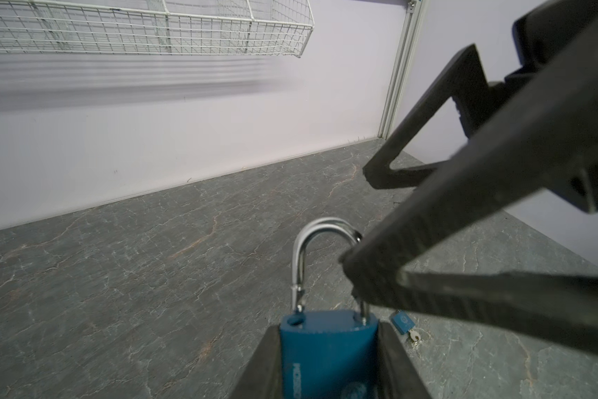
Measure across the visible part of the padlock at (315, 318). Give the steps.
Actual size ≈ 3.6 cm
Endpoints: (283, 318), (376, 318)
Size in the image = 376 − 283 = 93 px
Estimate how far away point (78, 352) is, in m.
0.280
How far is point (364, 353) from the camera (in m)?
0.085
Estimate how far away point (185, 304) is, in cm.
33.5
